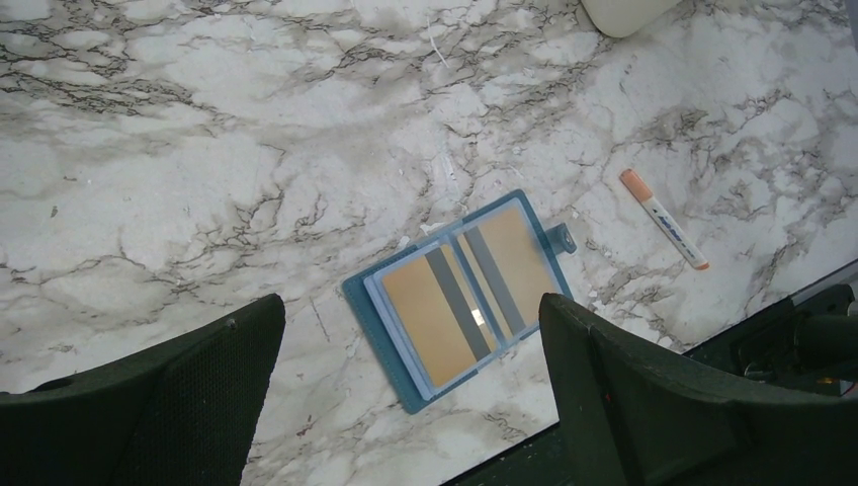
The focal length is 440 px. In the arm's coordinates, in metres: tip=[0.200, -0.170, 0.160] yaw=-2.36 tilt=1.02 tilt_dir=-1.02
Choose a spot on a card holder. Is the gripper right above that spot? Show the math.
Card holder: pixel (459, 298)
Going straight down, the gripper lands at: (339, 299)
Gap right in the image ≈ 0.082 m
Gap up in the image ≈ 0.000 m
Image right, in the arm's axes = (cos(yaw), sin(yaw)) = (cos(-2.36), sin(-2.36)) = (-0.710, -0.704)
Image up, in the arm's axes = (-sin(yaw), cos(yaw)) = (0.704, -0.710)
Move = gap right × image right + gap up × image up = 0.082 × (-0.710, -0.704) + 0.000 × (0.704, -0.710) = (-0.058, -0.058) m
Goal = tip + move = (0.200, -0.170) + (-0.058, -0.058) = (0.142, -0.228) m
Distance to move = √((-0.058)² + (-0.058)²) = 0.082 m
Lined up (within 0.02 m)? 0.082 ≥ 0.02, so no
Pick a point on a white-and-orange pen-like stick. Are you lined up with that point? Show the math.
White-and-orange pen-like stick: pixel (663, 218)
Going straight down, the gripper lands at: (339, 299)
Gap right in the image ≈ 0.283 m
Gap up in the image ≈ 0.069 m
Image right, in the arm's axes = (cos(yaw), sin(yaw)) = (cos(-2.36), sin(-2.36)) = (-0.710, -0.704)
Image up, in the arm's axes = (-sin(yaw), cos(yaw)) = (0.704, -0.710)
Move = gap right × image right + gap up × image up = 0.283 × (-0.710, -0.704) + 0.069 × (0.704, -0.710) = (-0.152, -0.248) m
Goal = tip + move = (0.200, -0.170) + (-0.152, -0.248) = (0.048, -0.418) m
Distance to move = √((-0.152)² + (-0.248)²) = 0.291 m
Lined up (within 0.02 m)? 0.291 ≥ 0.02, so no
